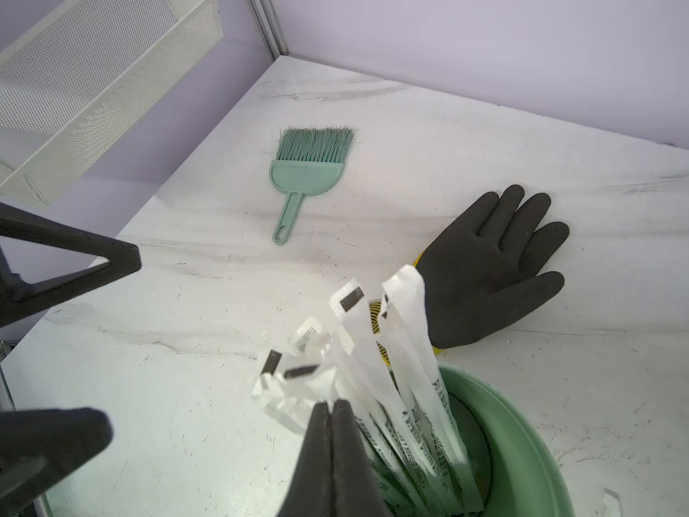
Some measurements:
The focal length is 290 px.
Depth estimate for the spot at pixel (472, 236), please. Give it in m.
0.316 m
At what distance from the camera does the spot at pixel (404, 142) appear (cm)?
41.9 cm
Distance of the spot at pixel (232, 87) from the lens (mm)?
562 mm
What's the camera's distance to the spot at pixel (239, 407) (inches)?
12.5 in
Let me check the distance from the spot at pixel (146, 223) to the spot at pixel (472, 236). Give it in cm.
49.6 cm
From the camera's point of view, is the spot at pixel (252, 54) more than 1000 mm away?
No
